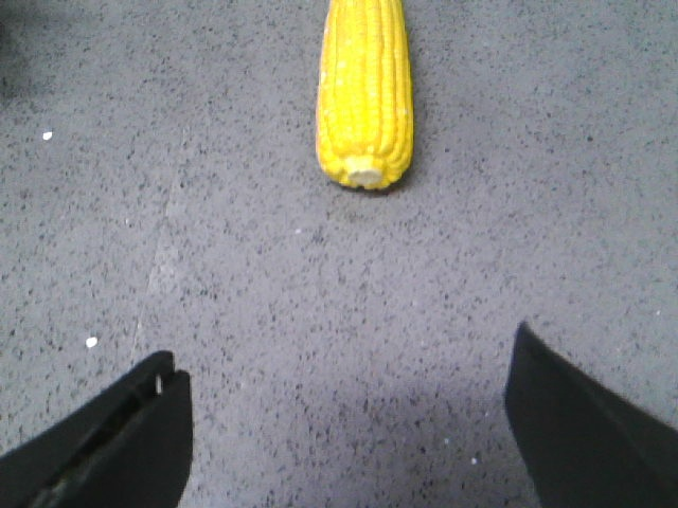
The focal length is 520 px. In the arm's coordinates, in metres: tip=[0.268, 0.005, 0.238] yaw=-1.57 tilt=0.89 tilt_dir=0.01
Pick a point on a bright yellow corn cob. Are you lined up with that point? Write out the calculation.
Bright yellow corn cob: pixel (366, 91)
Going straight down, the gripper lands at: (355, 465)
Error right in the picture ≈ 0.011 m
Error up in the picture ≈ 0.169 m
Picture right, in the arm's axes = (cos(yaw), sin(yaw)) = (cos(-1.57), sin(-1.57)) = (0.001, -1.000)
Picture up, in the arm's axes = (-sin(yaw), cos(yaw)) = (1.000, 0.001)
Move = error right * picture right + error up * picture up = 0.011 * (0.001, -1.000) + 0.169 * (1.000, 0.001) = (0.169, -0.011) m
New position = tip + move = (0.268, 0.005) + (0.169, -0.011) = (0.437, -0.006) m
Distance to move = sqrt(0.169^2 + (-0.011)^2) = 0.169 m
Lined up (within 0.02 m)? 0.169 >= 0.02, so no
